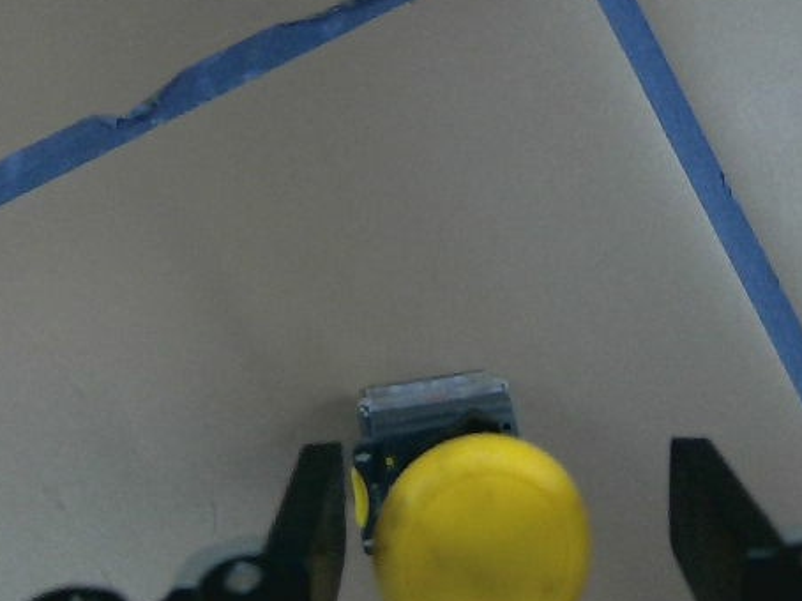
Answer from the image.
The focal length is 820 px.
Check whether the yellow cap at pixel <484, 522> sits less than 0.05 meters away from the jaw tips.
Yes
